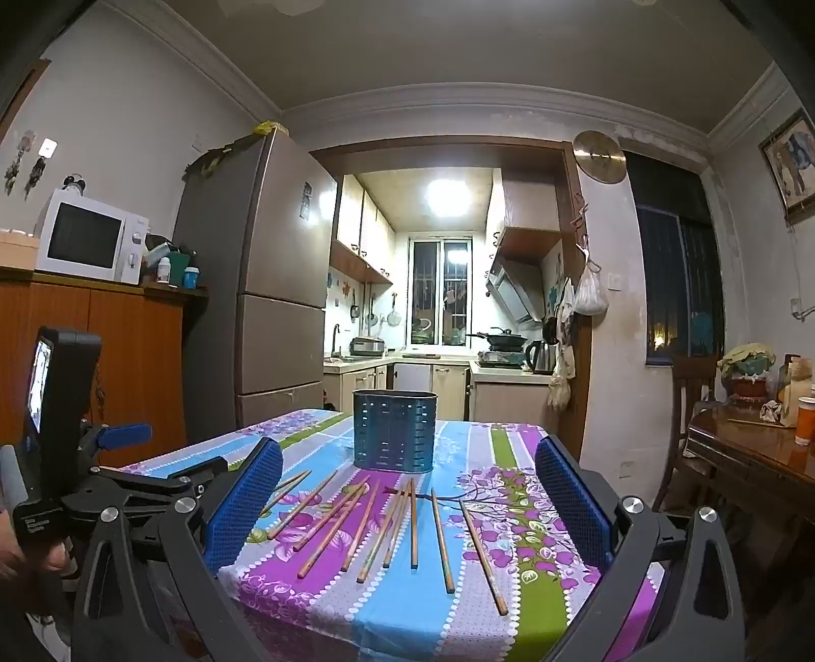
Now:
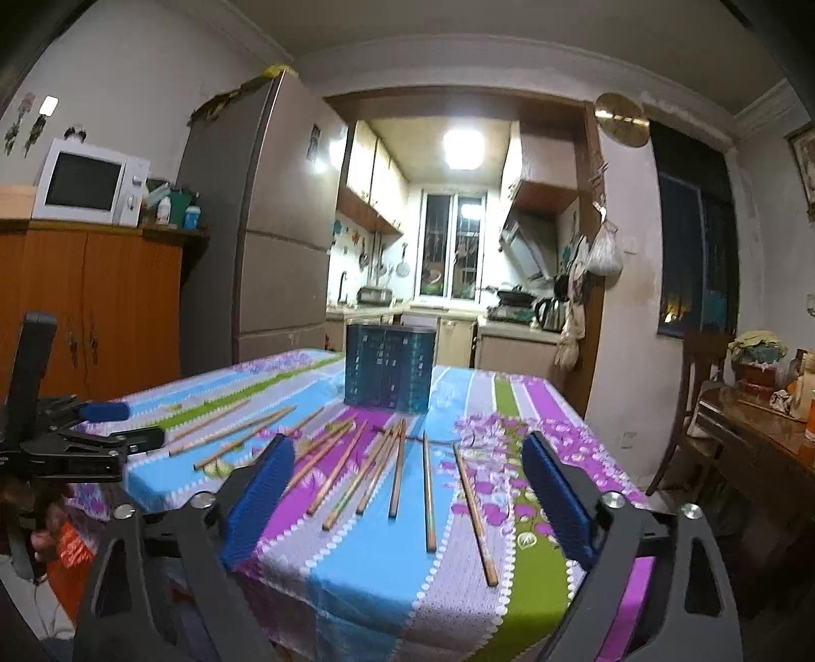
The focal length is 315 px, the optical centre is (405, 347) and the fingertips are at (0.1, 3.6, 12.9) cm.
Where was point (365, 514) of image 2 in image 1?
[391, 567]
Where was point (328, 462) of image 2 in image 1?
[350, 523]
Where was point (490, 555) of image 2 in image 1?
[499, 591]
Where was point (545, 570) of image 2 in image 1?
[547, 599]
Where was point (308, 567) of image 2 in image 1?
[352, 613]
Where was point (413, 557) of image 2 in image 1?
[437, 598]
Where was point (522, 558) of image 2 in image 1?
[526, 591]
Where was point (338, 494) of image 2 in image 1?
[365, 551]
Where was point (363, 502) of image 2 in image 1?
[388, 557]
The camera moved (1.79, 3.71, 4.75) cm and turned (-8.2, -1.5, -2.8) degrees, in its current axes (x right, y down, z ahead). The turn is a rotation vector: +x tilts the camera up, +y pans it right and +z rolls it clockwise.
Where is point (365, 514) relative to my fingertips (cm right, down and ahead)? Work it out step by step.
In image 1: (391, 567)
Lens distortion: noticeable, but triangulation still works here
With the camera's turn undone = (391, 567) rotated by (8.2, 1.5, 2.8) degrees = (391, 505)
Parallax in x = 391 - 365 = 26 px
Pixels from centre = 391 - 405 = -14 px
Depth = (focal length * move right - pixels from centre * move ahead) / parallax = (315 * 1.79 - (-14) * 4.75) / 26 = (563.85 - (-66.5)) / 26 = 630.35 / 26 = 24.2 cm
Right of the camera ~ -3.4 cm
Down from the camera ~ 14.4 cm
From the fingertips = (right, down, depth) - fingertips = (-3.4, 14.4, 24.2) - (0.1, 3.6, 12.9) = (-3.5, 10.8, 11.3) cm
If I closed now, would that point be between the fingertips? no
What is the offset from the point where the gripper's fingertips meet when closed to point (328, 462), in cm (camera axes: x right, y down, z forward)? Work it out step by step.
In image 1: (350, 523)
Lens distortion: too large to triangulate
Estimated depth ~ 33.1 cm
Right of the camera ~ -8.7 cm
Down from the camera ~ 13.0 cm
From the fingertips = (right, down, depth) - fingertips = (-8.7, 13.0, 33.1) - (0.1, 3.6, 12.9) = (-8.8, 9.4, 20.2) cm
If I closed now, would that point be between the fingertips? no
